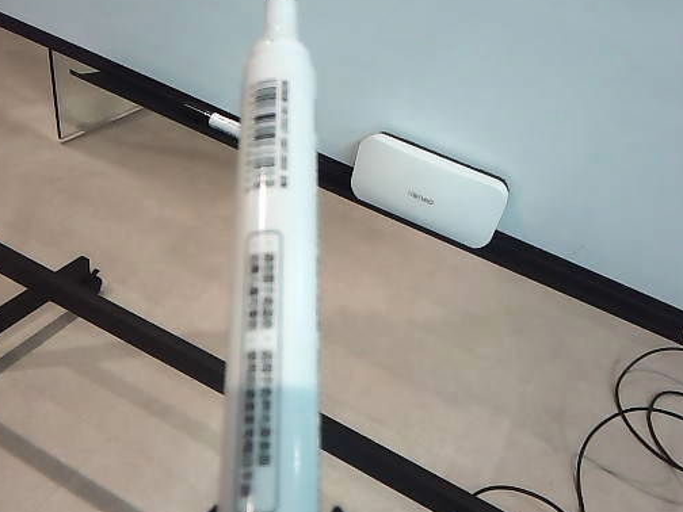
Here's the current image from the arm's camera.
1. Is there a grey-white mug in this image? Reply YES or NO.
NO.
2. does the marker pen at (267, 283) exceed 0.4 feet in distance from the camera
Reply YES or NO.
NO.
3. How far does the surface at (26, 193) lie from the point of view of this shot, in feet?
About 5.2 feet.
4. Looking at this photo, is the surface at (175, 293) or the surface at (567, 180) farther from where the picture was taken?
The surface at (175, 293).
